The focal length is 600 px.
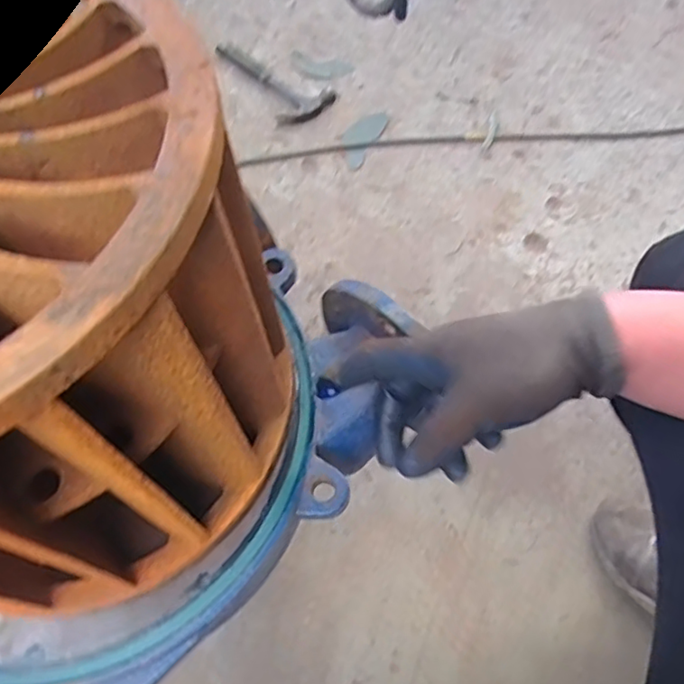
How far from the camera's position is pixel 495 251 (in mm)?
1044

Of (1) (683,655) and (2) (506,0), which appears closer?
(1) (683,655)

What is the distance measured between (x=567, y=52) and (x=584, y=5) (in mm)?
127

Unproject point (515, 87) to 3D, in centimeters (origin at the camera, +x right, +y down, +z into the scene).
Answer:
(35.7, -52.2, 123.0)

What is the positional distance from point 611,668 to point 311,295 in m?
0.678

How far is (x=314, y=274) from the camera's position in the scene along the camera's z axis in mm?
1051

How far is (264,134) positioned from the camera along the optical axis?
1.218m

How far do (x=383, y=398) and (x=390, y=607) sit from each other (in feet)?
1.580

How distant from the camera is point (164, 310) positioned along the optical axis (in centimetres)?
26.1

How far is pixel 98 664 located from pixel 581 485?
0.658 m

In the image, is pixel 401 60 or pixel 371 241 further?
pixel 401 60

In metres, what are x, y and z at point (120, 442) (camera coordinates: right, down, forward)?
(-0.130, 0.059, 0.353)

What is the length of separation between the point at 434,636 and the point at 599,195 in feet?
2.625

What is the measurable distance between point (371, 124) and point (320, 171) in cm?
14.8

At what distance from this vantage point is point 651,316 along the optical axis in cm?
33.5

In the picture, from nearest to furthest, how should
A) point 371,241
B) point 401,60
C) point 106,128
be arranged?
1. point 106,128
2. point 371,241
3. point 401,60

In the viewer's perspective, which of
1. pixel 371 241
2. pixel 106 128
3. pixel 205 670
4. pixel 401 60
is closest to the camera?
pixel 106 128

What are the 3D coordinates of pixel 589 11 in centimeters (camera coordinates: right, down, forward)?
(54.0, -72.1, 130.5)

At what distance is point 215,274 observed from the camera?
32.0 centimetres

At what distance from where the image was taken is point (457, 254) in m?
1.046

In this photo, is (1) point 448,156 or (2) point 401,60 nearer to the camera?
(1) point 448,156

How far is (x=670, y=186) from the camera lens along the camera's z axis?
3.527 feet

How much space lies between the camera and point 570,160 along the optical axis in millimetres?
1114
